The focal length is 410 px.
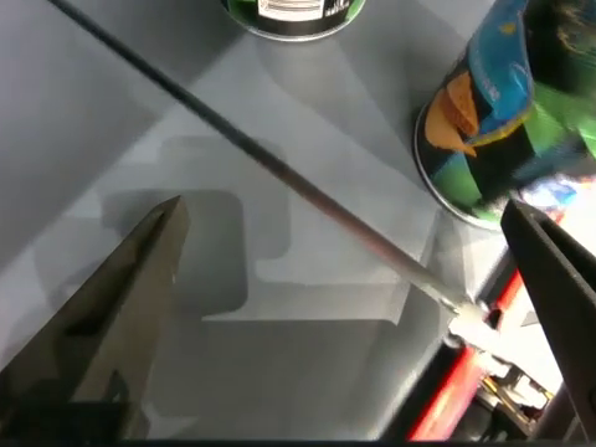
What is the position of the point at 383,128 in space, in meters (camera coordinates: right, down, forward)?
(0.034, -0.038, 0.163)

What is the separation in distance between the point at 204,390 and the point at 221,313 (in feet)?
0.083

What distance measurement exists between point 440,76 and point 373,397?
0.427 ft

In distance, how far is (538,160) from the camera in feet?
0.342

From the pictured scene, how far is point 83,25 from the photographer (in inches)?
6.89

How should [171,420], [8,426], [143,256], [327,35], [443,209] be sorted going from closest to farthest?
1. [8,426]
2. [143,256]
3. [171,420]
4. [443,209]
5. [327,35]

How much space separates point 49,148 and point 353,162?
11.5 cm

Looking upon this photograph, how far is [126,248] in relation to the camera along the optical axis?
10.2 cm

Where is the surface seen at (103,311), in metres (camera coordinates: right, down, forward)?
(-0.041, 0.019, 0.089)

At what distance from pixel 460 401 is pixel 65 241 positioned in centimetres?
14.8

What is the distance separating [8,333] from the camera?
13.8 centimetres

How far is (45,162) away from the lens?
156 millimetres

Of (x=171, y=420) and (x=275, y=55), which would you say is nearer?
(x=171, y=420)

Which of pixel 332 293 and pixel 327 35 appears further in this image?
pixel 327 35

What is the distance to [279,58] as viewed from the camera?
17.2cm

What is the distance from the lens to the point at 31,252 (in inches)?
5.75

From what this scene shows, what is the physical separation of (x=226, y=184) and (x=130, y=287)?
0.234 feet

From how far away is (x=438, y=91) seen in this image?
142 millimetres

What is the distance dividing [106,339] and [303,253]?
8.0cm

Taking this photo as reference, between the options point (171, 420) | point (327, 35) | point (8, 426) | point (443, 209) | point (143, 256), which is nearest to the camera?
point (8, 426)

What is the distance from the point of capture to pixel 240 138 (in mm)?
162

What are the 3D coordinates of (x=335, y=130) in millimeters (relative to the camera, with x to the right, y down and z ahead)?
(15, -37, 163)

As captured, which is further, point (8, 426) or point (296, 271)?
point (296, 271)
